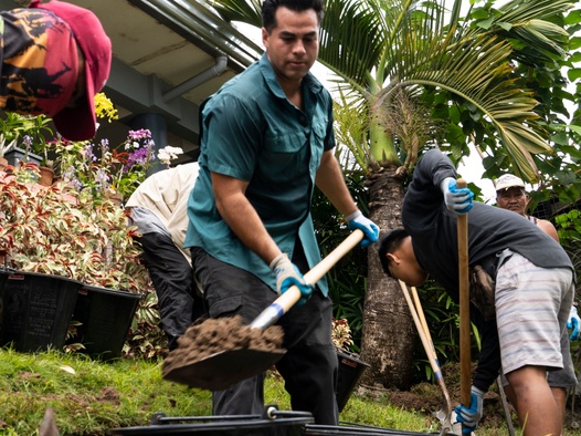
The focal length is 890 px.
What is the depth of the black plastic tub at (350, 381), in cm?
539.1
